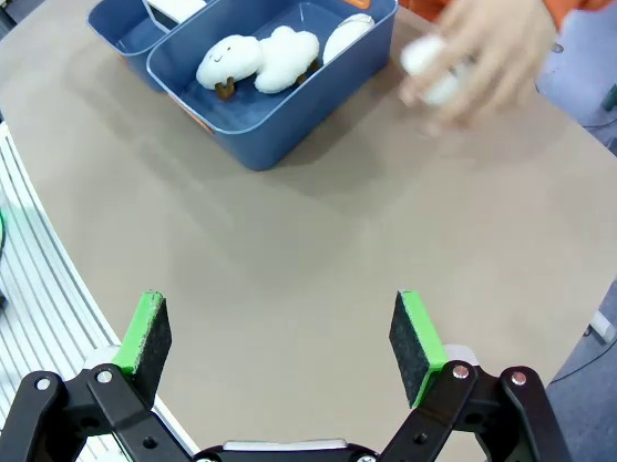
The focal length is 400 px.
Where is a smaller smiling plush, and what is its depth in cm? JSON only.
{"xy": [234, 58], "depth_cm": 46.7}
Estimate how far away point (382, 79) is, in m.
0.493
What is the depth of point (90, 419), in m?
0.091
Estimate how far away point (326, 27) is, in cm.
54.2
